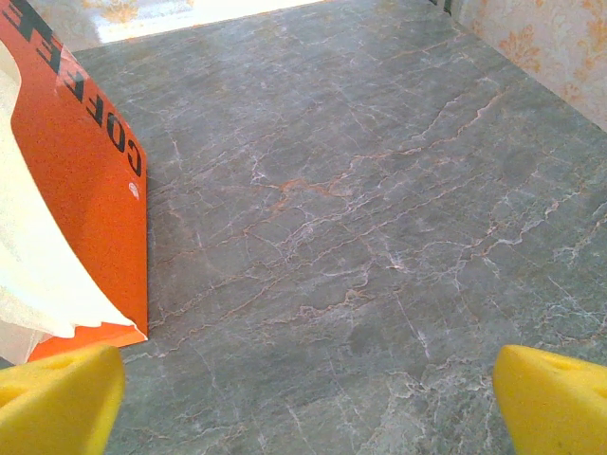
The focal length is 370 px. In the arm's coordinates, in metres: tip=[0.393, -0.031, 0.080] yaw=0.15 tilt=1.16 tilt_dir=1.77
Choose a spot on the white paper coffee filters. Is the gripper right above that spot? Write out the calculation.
White paper coffee filters: pixel (28, 257)
Spot straight below the gripper: (324, 424)
Gap right in the image ≈ -0.098 m
Gap up in the image ≈ 0.040 m
Image right, in the arm's axes = (cos(yaw), sin(yaw)) = (cos(0.15), sin(0.15)) = (0.989, 0.149)
Image up, in the arm's axes = (-sin(yaw), cos(yaw)) = (-0.149, 0.989)
Move = gap right * image right + gap up * image up = -0.098 * (0.989, 0.149) + 0.040 * (-0.149, 0.989) = (-0.103, 0.025) m
New position = tip + move = (0.393, -0.031) + (-0.103, 0.025) = (0.290, -0.006) m
Length of the move = sqrt((-0.103)^2 + 0.025^2) = 0.106 m
Lined up (within 0.02 m)? 0.106 >= 0.02, so no
